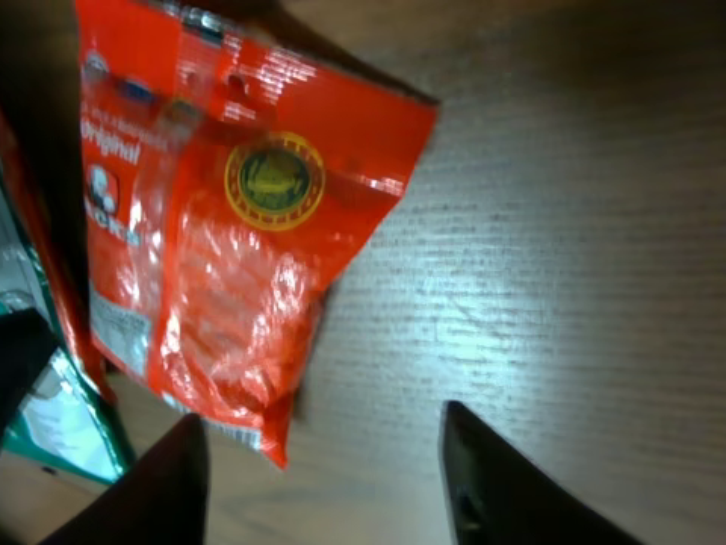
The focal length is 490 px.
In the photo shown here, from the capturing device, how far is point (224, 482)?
0.867ft

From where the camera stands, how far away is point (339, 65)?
142mm

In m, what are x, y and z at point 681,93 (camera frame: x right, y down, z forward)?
(0.074, -0.042, 0.122)

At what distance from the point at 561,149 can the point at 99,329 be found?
181 mm

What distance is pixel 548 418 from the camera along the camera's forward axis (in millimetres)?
176

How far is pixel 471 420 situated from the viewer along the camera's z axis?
0.280 feet

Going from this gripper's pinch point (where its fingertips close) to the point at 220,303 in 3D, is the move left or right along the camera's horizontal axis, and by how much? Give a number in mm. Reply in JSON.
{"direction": "left", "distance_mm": 36}

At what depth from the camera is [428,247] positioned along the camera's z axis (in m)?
0.160

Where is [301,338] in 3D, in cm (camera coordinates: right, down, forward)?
(-2.0, 2.1, 16.0)

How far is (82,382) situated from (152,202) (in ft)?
0.504

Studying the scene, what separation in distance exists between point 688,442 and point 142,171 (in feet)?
0.623

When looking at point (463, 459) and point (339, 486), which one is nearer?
point (463, 459)

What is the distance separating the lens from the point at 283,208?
0.134 metres

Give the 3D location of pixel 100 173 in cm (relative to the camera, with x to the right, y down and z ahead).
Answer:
(-8.5, -3.2, 15.1)

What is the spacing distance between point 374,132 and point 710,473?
151mm

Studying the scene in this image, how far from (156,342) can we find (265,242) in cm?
7.0

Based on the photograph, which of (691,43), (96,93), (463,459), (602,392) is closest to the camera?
(463,459)

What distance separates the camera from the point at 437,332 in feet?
0.573

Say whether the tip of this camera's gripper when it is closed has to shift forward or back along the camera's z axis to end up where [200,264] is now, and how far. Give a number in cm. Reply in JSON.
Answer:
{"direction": "forward", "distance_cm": 5.6}

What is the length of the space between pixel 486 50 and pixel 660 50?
3.8 cm

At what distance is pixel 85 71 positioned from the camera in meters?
0.144

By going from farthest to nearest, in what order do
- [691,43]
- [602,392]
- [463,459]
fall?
[602,392], [691,43], [463,459]

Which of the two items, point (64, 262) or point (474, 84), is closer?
point (474, 84)

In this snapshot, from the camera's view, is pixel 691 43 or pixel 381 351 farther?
pixel 381 351

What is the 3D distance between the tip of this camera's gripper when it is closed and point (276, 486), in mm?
177

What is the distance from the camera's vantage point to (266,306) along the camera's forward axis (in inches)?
5.88

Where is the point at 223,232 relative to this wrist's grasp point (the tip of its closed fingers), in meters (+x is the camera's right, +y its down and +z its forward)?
(-0.031, -0.046, 0.046)
